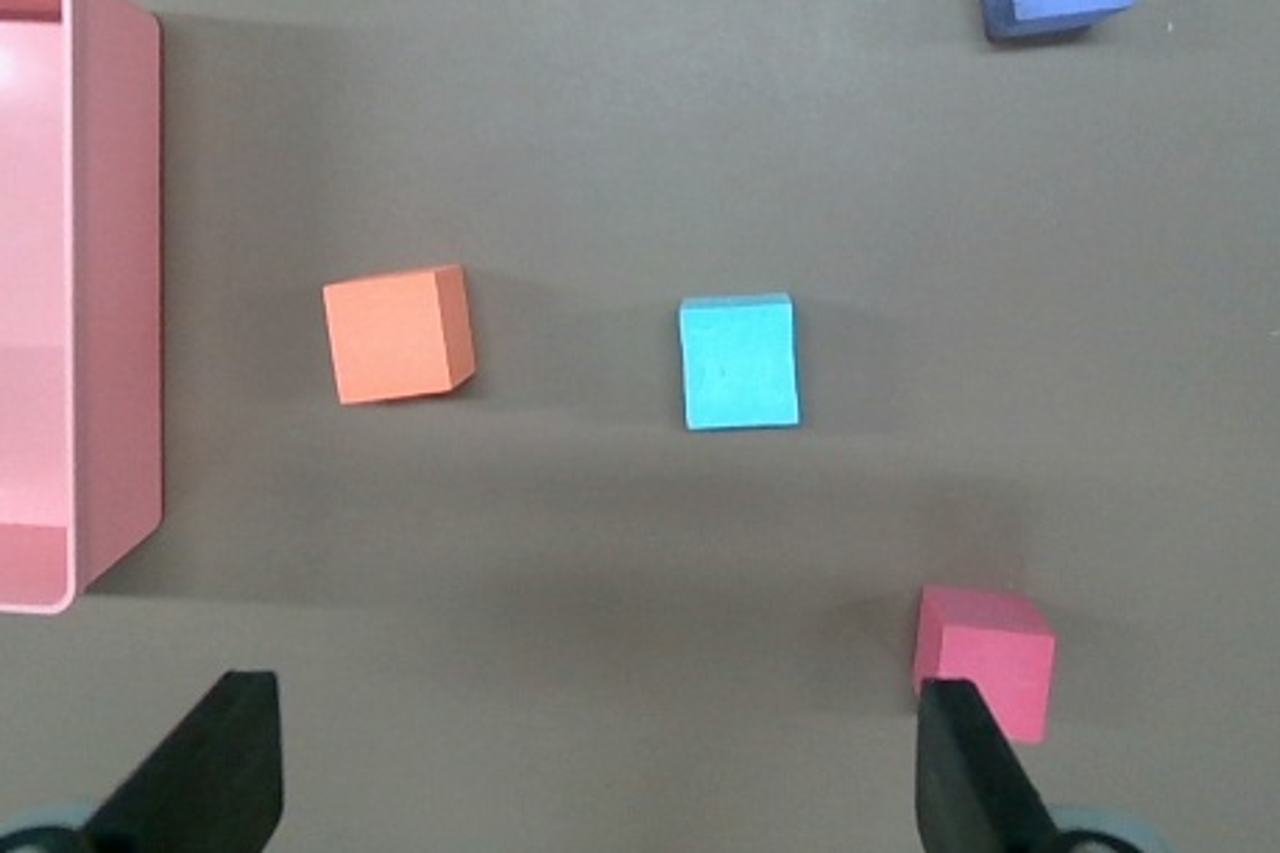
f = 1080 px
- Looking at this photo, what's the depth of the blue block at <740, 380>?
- 21.6 inches
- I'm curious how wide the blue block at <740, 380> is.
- 2.2 inches
